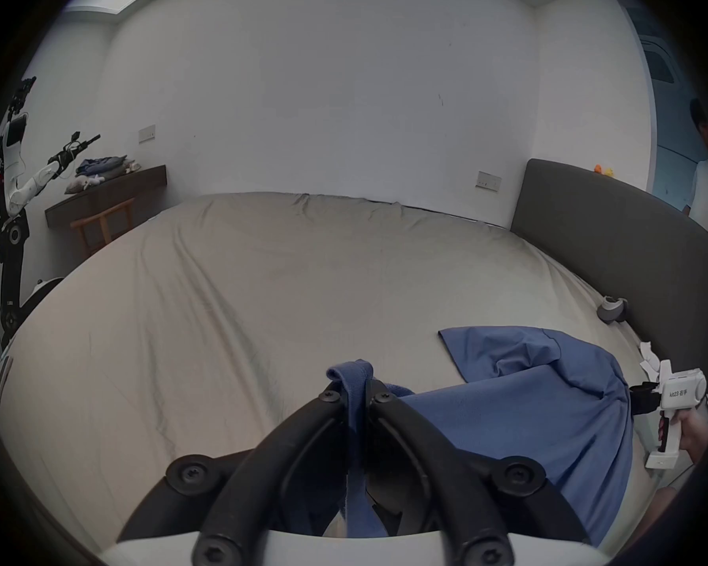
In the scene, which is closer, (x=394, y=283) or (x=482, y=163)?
(x=394, y=283)

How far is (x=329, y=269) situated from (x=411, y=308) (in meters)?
0.198

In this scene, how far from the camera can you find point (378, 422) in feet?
0.244

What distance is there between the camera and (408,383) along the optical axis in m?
0.263

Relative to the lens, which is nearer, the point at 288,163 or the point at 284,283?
the point at 284,283

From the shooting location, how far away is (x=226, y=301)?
0.355 m

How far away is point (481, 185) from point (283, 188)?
1.147m

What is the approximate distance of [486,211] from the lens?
120.2 cm

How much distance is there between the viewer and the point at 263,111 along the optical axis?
0.892m

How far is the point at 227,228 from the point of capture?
652 millimetres

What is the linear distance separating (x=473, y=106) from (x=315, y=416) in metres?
1.464

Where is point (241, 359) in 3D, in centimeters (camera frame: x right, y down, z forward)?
(-14.8, 10.1, 26.2)

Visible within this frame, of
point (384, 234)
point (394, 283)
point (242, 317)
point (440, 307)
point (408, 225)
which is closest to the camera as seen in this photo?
point (242, 317)

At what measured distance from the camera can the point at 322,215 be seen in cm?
84.3

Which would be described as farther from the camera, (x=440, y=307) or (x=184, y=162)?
(x=184, y=162)

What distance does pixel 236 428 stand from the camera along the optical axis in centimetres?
18.4

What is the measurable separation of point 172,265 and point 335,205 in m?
0.723

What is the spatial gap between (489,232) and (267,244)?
3.381 feet

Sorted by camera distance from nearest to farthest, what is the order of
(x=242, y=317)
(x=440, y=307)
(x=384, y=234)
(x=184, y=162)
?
(x=242, y=317), (x=440, y=307), (x=384, y=234), (x=184, y=162)

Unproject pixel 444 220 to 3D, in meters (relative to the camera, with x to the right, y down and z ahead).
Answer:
(0.439, -0.304, 1.019)

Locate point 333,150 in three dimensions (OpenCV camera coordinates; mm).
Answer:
(-105, -685, 1036)

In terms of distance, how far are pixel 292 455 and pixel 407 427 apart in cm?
3.9

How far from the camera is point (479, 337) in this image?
332 mm
